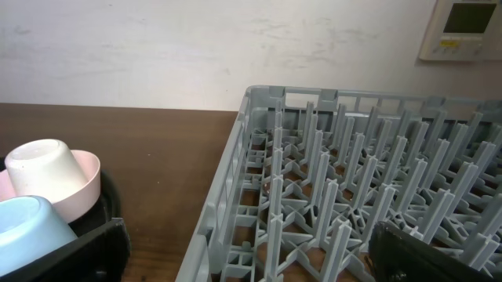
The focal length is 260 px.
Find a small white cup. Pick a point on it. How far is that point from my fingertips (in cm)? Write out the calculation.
Where the fingertips would meet: at (248, 233), depth: about 9.5 cm
Small white cup: at (45, 172), depth: about 27.7 cm
Ahead = object depth - fingertip depth = 27.7 - 9.5 = 18.2 cm
Right of the fingertips: about -22.3 cm
Down from the fingertips: about 0.1 cm
Straight-line distance = sqrt(ahead^2 + right^2 + down^2) = sqrt(18.2^2 + (-22.3)^2 + 0.1^2) = 28.8 cm
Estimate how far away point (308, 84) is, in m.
0.583
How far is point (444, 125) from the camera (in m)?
0.448
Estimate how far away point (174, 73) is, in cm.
58.6
